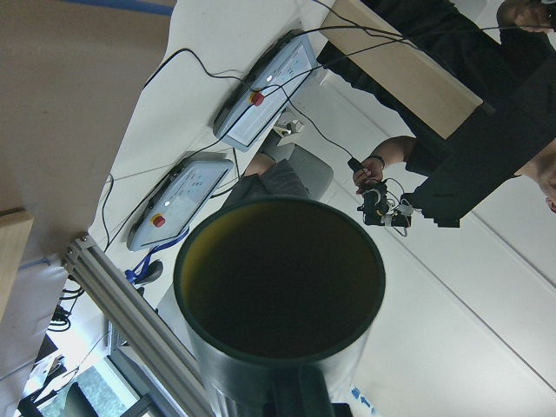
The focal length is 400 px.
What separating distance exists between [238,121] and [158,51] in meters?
0.467

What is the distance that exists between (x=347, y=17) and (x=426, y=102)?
0.863ft

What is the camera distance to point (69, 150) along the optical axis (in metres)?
0.469

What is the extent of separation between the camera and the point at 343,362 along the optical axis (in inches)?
4.82

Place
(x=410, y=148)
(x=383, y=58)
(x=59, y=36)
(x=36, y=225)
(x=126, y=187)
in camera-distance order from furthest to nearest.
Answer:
(x=410, y=148) > (x=383, y=58) > (x=126, y=187) > (x=36, y=225) > (x=59, y=36)

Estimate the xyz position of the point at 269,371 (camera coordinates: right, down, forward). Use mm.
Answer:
(-2, 45, 114)

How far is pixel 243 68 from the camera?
83.7 centimetres

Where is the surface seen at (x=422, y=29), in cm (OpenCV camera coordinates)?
(42.1, -53.1, 117.9)

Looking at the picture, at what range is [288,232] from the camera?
0.172 meters

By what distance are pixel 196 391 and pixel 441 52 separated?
3.771 feet

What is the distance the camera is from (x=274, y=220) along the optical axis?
0.169 m

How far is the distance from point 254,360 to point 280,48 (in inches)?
32.67

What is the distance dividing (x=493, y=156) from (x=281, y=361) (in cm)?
88.3

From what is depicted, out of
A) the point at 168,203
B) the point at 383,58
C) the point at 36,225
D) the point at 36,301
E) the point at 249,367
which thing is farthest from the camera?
the point at 168,203

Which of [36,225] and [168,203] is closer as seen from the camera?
[36,225]

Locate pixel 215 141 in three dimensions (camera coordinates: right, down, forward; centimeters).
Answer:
(-15.6, -17.1, 99.3)

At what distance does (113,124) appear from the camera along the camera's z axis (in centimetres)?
49.3

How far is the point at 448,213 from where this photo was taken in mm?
945

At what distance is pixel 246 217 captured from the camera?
0.165 m

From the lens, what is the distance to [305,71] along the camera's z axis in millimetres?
999

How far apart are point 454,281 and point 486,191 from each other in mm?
1602

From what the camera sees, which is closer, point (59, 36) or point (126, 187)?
point (59, 36)

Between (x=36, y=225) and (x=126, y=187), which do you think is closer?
(x=36, y=225)
